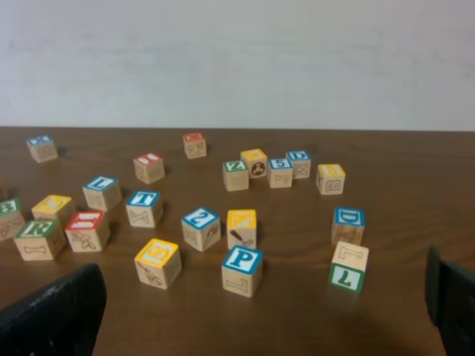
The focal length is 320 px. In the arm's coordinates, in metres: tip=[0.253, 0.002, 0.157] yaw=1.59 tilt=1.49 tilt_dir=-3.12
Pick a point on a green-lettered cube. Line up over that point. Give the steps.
Green-lettered cube: at (348, 267)
Going straight down, the gripper lands: below the picture
Error right in the picture ≈ 0.076 m
Error up in the picture ≈ 0.150 m
Picture right, in the arm's axes = (cos(yaw), sin(yaw)) = (cos(1.59), sin(1.59)) = (-0.019, 1.000)
Picture up, in the arm's axes = (-sin(yaw), cos(yaw)) = (-1.000, -0.019)
Move = error right · picture right + error up · picture up = 0.076 · (-0.019, 1.000) + 0.150 · (-1.000, -0.019) = (-0.151, 0.073) m
New position = tip + move = (0.253, 0.002) + (-0.151, 0.073) = (0.102, 0.075) m
Length of the move = √((-0.151)² + 0.073²) = 0.168 m
Lined up before moving (within 0.02 m)? 0.168 ≥ 0.02, so no
